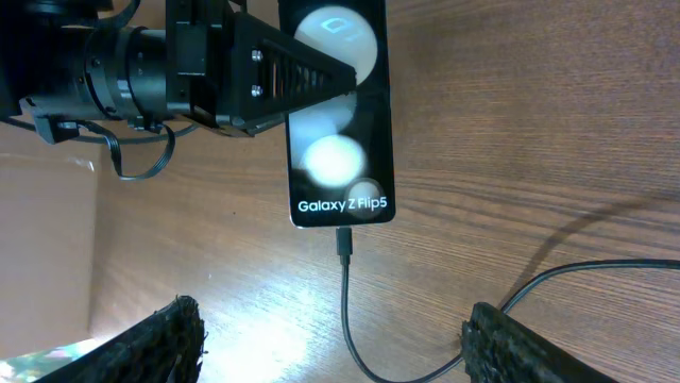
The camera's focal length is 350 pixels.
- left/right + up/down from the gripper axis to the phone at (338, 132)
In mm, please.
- 0mm right, then 11mm up.
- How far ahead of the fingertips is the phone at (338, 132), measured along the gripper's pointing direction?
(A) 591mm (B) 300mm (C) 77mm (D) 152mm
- D
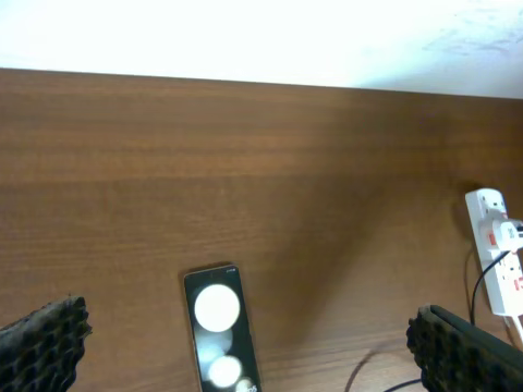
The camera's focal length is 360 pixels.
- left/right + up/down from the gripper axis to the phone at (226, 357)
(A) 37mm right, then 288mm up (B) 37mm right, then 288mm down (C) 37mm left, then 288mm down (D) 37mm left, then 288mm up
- C
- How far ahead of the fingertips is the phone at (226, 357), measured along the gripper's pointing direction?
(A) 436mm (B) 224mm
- B
